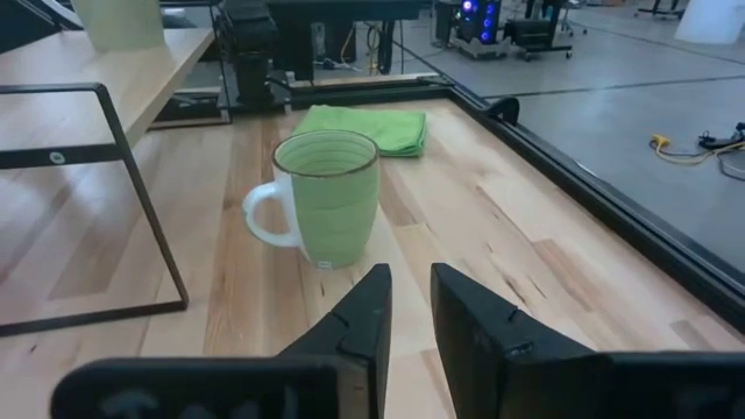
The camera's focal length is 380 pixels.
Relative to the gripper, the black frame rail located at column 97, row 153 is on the left.
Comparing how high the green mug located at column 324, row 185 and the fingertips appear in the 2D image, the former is higher.
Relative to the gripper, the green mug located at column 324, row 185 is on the left.
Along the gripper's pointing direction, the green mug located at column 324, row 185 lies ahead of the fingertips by 17.6 centimetres.
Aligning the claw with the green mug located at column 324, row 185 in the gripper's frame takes 4.8 centimetres to the left and 2.6 centimetres down.
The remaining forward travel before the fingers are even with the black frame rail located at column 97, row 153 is 12.5 centimetres.
